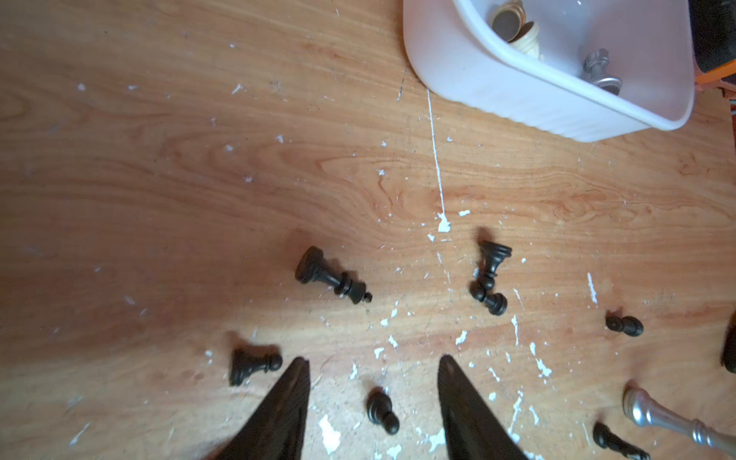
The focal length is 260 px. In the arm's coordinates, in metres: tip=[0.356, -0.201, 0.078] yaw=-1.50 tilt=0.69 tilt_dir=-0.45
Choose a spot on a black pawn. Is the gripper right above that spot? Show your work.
Black pawn: pixel (381, 416)
Where the gripper would land: (332, 326)
Error right in the picture ≈ 0.027 m
Error up in the picture ≈ -0.046 m
Picture right, in the arm's axes = (cos(yaw), sin(yaw)) = (cos(-1.50), sin(-1.50)) = (0.071, -0.997)
Picture up, in the arm's axes = (-sin(yaw), cos(yaw)) = (0.997, 0.071)
Move = error right · picture right + error up · picture up = 0.027 · (0.071, -0.997) + (-0.046) · (0.997, 0.071) = (-0.044, -0.030) m
Target = tip + move = (0.356, -0.201) + (-0.044, -0.030) = (0.312, -0.231) m
Distance to move = √((-0.044)² + (-0.030)²) = 0.053 m
Lined up (within 0.02 m)? 0.053 ≥ 0.02, so no
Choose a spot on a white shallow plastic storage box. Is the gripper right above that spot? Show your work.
White shallow plastic storage box: pixel (466, 64)
Where the gripper would land: (332, 326)
Error right in the picture ≈ 0.065 m
Error up in the picture ≈ 0.140 m
Picture right, in the arm's axes = (cos(yaw), sin(yaw)) = (cos(-1.50), sin(-1.50)) = (0.071, -0.997)
Picture up, in the arm's axes = (-sin(yaw), cos(yaw)) = (0.997, 0.071)
Move = error right · picture right + error up · picture up = 0.065 · (0.071, -0.997) + 0.140 · (0.997, 0.071) = (0.144, -0.055) m
Target = tip + move = (0.356, -0.201) + (0.144, -0.055) = (0.500, -0.256) m
Distance to move = √(0.144² + (-0.055)²) = 0.154 m
Lined up (within 0.02 m)? 0.154 ≥ 0.02, so no
